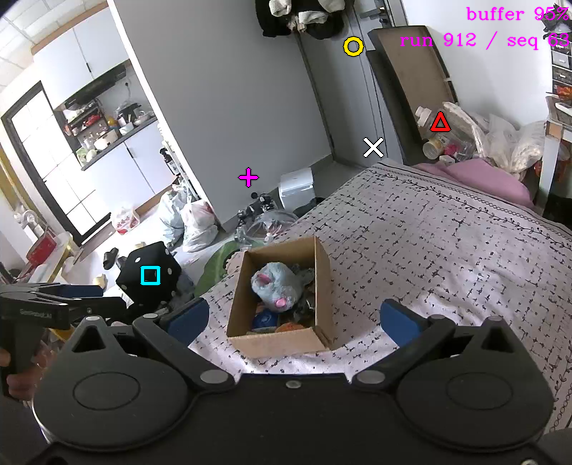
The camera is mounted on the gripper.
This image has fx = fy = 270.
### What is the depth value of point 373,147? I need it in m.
It's 1.493 m away.

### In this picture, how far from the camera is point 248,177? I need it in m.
1.589 m.

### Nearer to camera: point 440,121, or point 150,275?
That would be point 440,121.

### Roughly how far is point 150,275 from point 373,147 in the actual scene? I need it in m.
~1.442 m

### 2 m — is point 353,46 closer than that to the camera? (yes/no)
yes

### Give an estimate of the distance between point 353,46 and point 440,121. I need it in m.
approx 0.738 m

